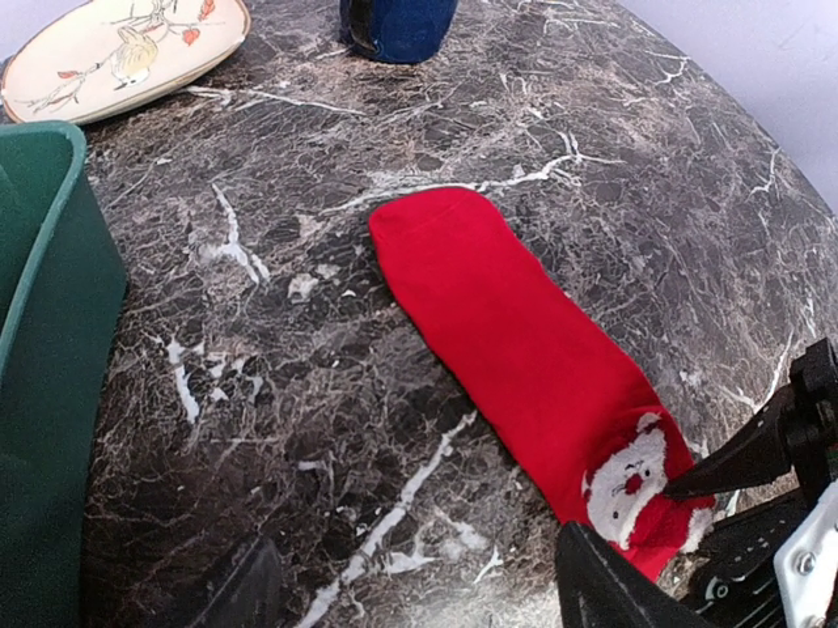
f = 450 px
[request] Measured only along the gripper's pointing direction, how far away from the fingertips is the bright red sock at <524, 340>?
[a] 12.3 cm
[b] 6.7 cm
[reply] a
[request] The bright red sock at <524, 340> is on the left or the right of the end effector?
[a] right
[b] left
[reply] a
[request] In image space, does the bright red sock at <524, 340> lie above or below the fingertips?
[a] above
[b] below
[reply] a
